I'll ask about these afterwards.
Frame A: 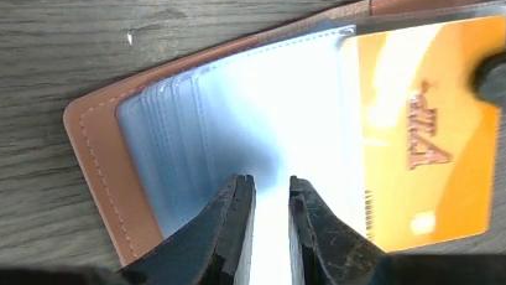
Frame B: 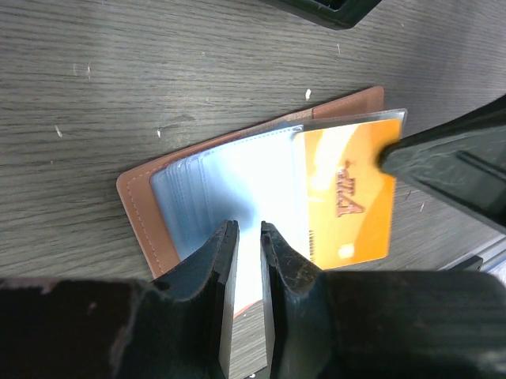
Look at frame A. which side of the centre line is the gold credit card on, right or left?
right
